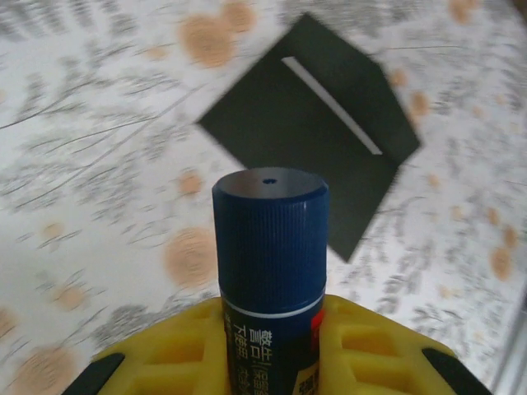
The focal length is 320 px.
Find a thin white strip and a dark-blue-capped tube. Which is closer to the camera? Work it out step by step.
Thin white strip: at (290, 62), depth ≈ 28.9 cm
Dark-blue-capped tube: at (272, 210), depth ≈ 5.8 cm
Compare the depths: 5.8 < 28.9
Closer: dark-blue-capped tube
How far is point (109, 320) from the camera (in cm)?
19.9
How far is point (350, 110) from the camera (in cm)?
30.9
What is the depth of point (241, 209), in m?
0.059
